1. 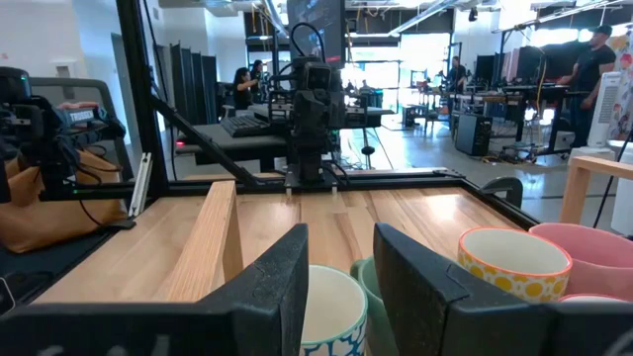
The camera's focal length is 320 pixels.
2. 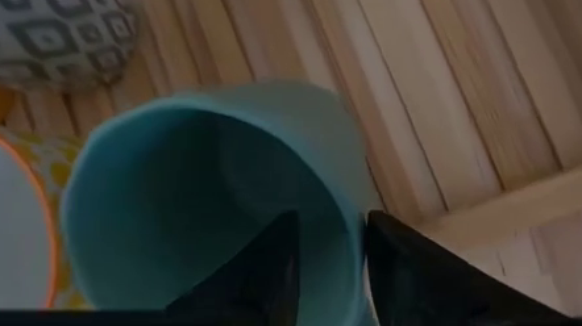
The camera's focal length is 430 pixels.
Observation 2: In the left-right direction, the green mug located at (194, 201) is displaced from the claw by 4.8 centimeters left.
